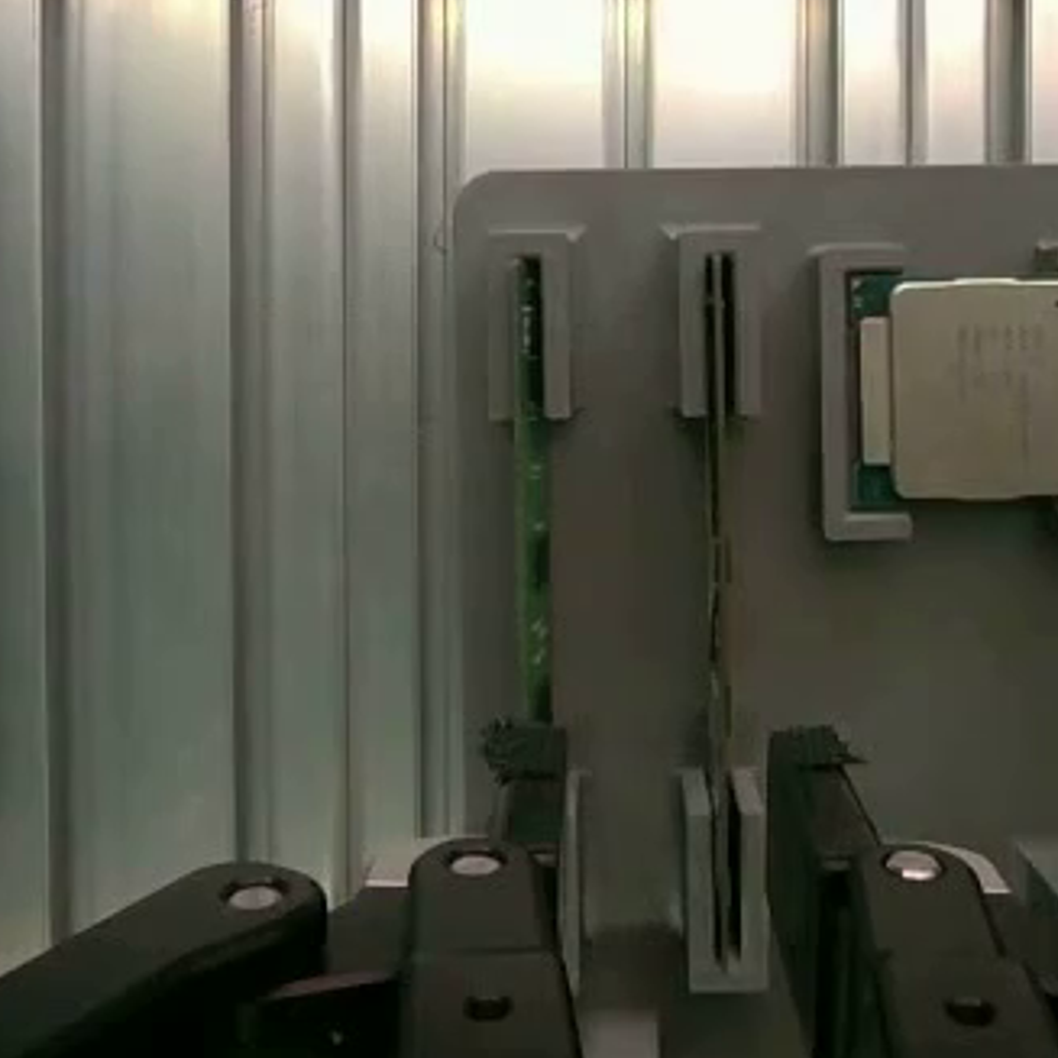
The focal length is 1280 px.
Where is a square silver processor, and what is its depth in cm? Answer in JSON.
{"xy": [988, 351], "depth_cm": 24.9}
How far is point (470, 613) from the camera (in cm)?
26.6
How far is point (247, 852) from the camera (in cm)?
27.1
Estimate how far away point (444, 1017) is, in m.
0.085
